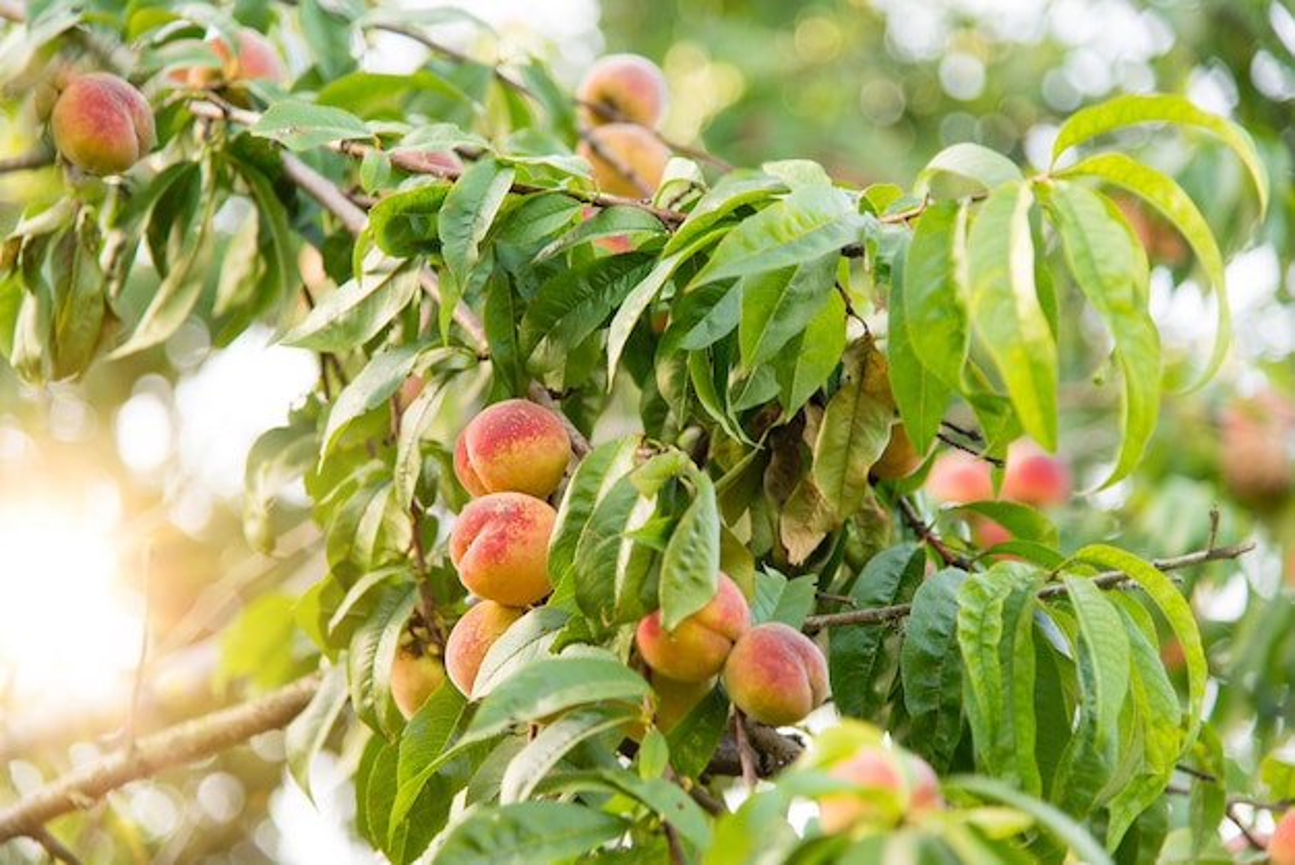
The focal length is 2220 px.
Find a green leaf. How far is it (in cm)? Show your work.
Position in the image: (1113, 305)
Endpoints: (1080, 187), (1140, 458)
Span in the image = √((1140 − 1080)² + (458 − 187)²) = 278 px
Physical span ≈ 15.3 cm
Depth = focal length × physical span ÷ span in the image = 2220 × 15.3 ÷ 278 = 122.2 cm
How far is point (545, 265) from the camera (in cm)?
155.0
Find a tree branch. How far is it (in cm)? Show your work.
Position in the image: (1047, 590)
Endpoints: (807, 628), (1250, 549)
Span in the image = √((1250 − 807)² + (628 − 549)²) = 450 px
Physical span ≈ 30.1 cm
Depth = focal length × physical span ÷ span in the image = 2220 × 30.1 ÷ 450 = 148.5 cm
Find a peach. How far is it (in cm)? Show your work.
Position in the image: (880, 789)
Endpoints: (820, 808), (934, 772)
Span in the image = √((934 − 820)² + (808 − 772)²) = 120 px
Physical span ≈ 5.8 cm
Depth = focal length × physical span ÷ span in the image = 2220 × 5.8 ÷ 120 = 107.3 cm
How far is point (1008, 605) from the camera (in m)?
1.349
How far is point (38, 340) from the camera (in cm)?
181.3
